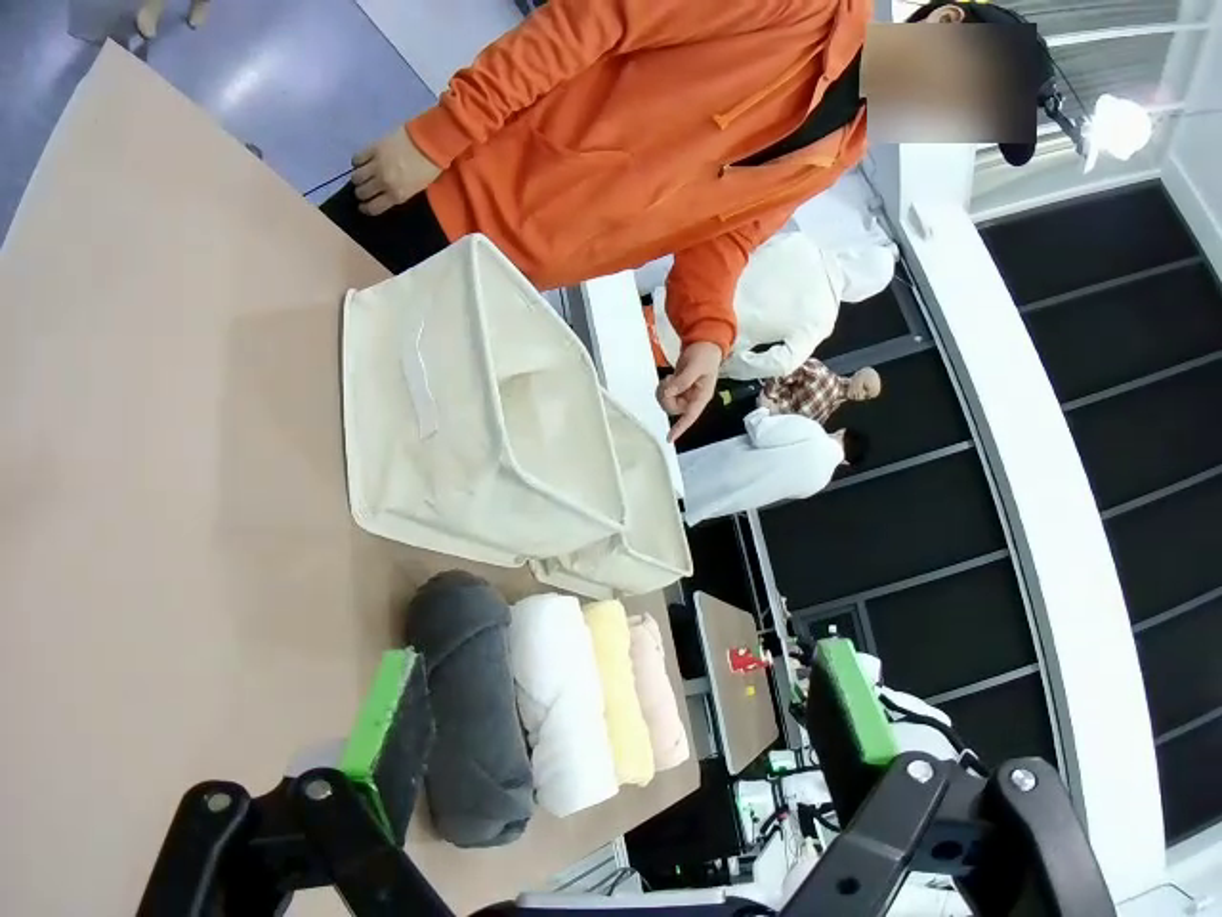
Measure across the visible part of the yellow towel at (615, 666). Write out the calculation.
True span: about 21.2 cm
Edge pixels: (602, 601), (639, 783)
Span in the image = sqrt((639 - 602)^2 + (783 - 601)^2) = 186 px
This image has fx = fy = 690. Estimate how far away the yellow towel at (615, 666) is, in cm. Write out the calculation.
Depth = focal length * true span / span in the image = 690 * 21.2 / 186 = 78.6 cm
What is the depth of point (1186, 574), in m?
3.038
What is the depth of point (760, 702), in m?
2.648
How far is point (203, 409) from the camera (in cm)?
37.6
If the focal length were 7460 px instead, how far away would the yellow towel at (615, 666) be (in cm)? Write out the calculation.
Depth = focal length * true span / span in the image = 7460 * 21.2 / 186 = 850.3 cm
